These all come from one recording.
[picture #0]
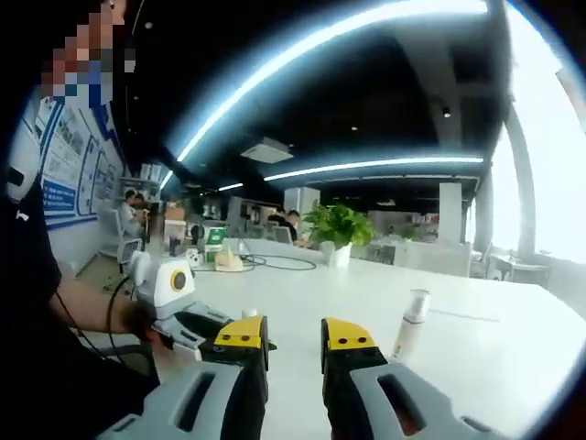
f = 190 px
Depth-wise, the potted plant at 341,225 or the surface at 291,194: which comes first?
the potted plant at 341,225

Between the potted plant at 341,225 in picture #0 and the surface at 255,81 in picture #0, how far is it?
2.04 m

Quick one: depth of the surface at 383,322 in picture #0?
0.37 m

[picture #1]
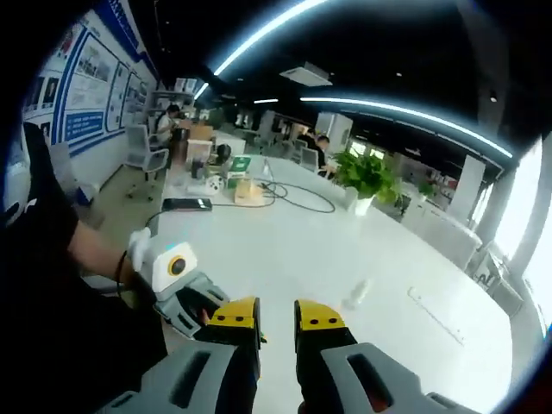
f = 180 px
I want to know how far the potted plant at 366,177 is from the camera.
0.76 m

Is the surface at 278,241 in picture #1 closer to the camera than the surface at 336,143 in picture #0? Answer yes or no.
yes

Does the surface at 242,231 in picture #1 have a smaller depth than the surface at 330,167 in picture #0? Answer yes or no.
yes

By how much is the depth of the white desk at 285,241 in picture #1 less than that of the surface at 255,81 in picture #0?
1.24 m

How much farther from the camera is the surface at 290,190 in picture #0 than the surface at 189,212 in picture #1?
5.14 m

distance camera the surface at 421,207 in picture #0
4.72 m

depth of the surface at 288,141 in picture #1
5.33 m

